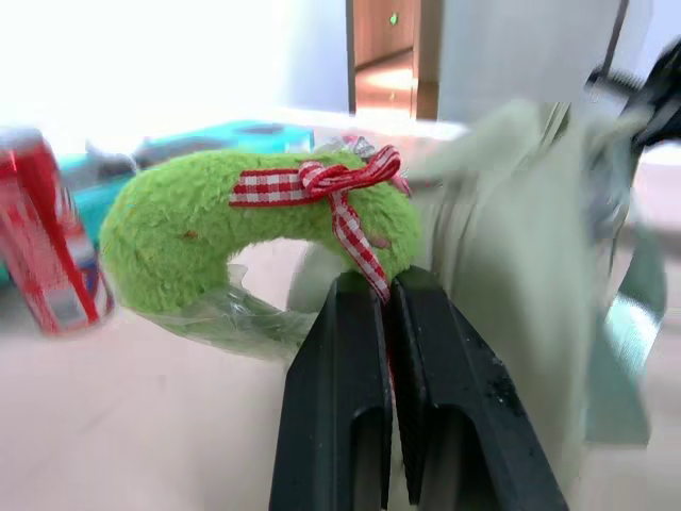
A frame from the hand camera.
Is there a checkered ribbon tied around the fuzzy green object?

Yes, there is.

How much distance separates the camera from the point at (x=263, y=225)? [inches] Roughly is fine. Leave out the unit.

3

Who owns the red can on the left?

Can't tell from the photo.

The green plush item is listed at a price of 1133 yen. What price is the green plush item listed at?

1133 yen

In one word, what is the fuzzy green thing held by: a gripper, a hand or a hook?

Gripper

